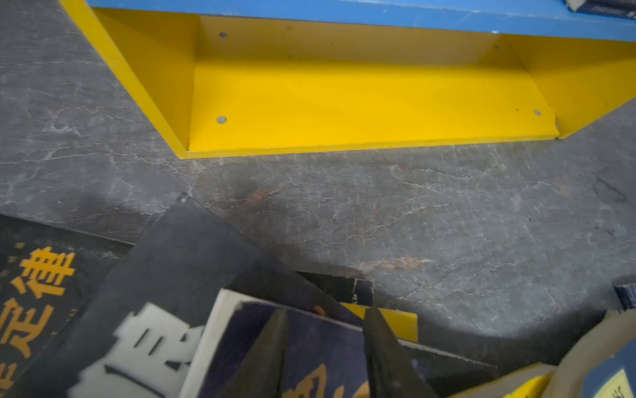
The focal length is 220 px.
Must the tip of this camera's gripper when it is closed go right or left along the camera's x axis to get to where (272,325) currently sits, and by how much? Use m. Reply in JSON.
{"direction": "left", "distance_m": 0.018}

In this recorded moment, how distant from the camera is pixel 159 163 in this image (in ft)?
0.744

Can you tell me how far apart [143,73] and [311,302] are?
18.6cm

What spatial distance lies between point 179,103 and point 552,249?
0.424m

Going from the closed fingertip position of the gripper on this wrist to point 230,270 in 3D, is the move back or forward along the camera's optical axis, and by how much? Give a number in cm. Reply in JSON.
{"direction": "forward", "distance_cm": 3.6}

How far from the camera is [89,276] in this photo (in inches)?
5.88

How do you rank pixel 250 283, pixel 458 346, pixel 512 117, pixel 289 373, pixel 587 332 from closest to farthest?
1. pixel 289 373
2. pixel 250 283
3. pixel 458 346
4. pixel 587 332
5. pixel 512 117

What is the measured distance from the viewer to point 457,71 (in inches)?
12.96

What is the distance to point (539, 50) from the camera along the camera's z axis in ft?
1.108

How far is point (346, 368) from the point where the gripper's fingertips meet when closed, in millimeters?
45

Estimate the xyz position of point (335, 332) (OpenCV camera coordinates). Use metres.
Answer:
(0.007, 0.068, 0.119)

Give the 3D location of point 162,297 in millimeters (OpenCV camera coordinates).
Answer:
(-84, 50, 117)

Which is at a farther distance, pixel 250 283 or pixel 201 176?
pixel 201 176

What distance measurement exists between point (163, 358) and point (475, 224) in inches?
11.52

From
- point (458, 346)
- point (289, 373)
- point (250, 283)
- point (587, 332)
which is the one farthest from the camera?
point (587, 332)

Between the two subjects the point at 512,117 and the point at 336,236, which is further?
the point at 512,117

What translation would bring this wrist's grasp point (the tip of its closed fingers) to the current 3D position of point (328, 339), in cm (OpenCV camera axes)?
(0.4, 2.0, 2.3)

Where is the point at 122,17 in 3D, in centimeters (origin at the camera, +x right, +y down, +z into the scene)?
(-12.3, -10.2, 13.6)

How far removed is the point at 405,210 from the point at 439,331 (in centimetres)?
11.0

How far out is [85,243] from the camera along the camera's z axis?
15.3 cm

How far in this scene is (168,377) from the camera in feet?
0.372

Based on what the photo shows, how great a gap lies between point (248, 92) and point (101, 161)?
16.0cm

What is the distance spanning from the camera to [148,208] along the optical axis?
20.9 centimetres

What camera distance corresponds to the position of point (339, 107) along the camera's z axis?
0.270 meters

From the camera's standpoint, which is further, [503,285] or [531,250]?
[531,250]

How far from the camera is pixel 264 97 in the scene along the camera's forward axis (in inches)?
10.25

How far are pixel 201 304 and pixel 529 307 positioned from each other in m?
0.298
